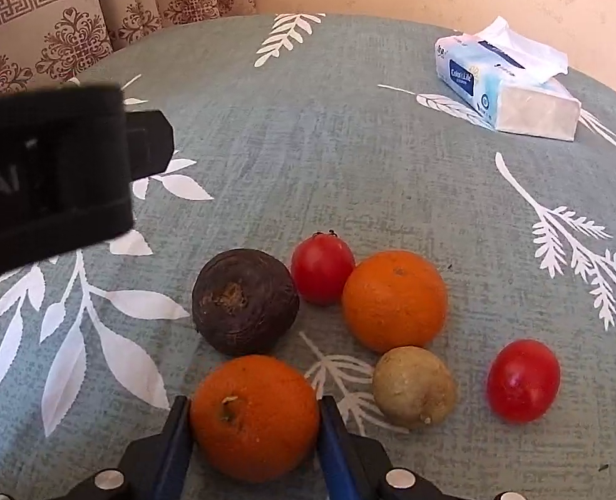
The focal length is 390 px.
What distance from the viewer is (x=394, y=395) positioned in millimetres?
109

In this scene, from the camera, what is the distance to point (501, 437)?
11.5 centimetres

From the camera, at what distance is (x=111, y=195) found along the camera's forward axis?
0.04m

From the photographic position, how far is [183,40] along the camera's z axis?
439 mm

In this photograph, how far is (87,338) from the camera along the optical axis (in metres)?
0.14

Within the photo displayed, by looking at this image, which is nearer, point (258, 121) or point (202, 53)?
point (258, 121)

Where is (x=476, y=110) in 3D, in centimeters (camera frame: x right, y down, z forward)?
(14.5, -12.1, 29.1)

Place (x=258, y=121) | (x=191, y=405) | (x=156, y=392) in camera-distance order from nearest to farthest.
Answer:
(x=191, y=405)
(x=156, y=392)
(x=258, y=121)

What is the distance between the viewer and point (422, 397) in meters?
0.11

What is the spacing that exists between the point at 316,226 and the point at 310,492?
0.12 metres

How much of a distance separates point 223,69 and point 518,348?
0.36 meters

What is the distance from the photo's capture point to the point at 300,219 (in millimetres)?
195

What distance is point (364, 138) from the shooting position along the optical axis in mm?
250

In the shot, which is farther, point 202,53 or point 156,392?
point 202,53

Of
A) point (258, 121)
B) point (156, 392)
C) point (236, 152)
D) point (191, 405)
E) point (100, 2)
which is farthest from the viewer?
point (100, 2)

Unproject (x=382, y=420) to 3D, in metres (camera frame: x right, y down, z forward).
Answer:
(0.027, 0.057, 0.121)

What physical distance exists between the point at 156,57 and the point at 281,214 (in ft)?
1.17

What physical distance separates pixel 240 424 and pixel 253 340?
3.8cm

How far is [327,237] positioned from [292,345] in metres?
0.04

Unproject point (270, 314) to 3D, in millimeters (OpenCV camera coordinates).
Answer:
(-13, 22, 128)

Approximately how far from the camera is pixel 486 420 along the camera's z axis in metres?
0.12

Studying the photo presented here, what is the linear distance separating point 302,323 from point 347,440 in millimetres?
64

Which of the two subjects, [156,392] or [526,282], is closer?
[156,392]
